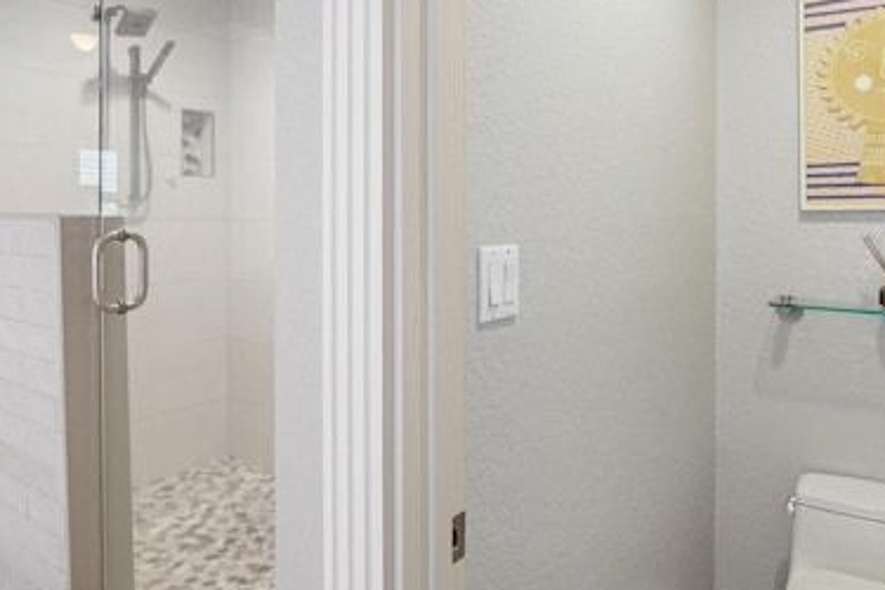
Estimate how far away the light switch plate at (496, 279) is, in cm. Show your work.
Opposite edges: (498, 244), (498, 323)
Real size ≈ 11.4 cm
Size in the image = 323 - 244 = 79 px
Focal length ≈ 700 px
Distance from the camera = focal length * real size / size in the image = 700 * 11.4 / 79 = 101.0 cm
